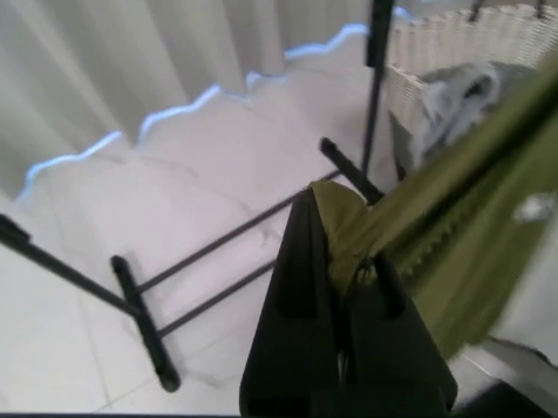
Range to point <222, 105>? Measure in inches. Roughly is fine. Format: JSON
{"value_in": 54}
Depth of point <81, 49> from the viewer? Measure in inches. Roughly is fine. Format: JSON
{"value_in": 41}
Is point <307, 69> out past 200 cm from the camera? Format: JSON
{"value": false}
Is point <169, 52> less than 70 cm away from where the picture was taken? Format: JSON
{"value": false}
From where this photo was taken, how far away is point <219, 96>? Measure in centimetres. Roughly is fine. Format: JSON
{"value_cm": 141}
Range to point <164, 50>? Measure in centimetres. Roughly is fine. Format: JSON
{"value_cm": 118}
